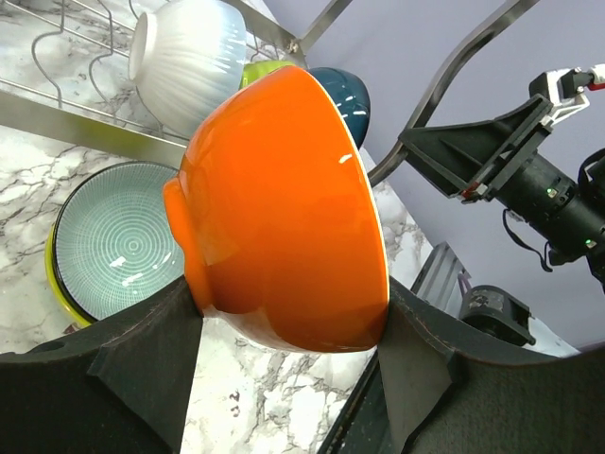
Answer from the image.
### Give me the depth of point (121, 327). Tell me briefly.
It's about 8.8 cm away.

### Is point (405, 52) in front of point (200, 139), as seen from the camera?
no

### does point (48, 132) sit closer to the lens than point (47, 29) does
yes

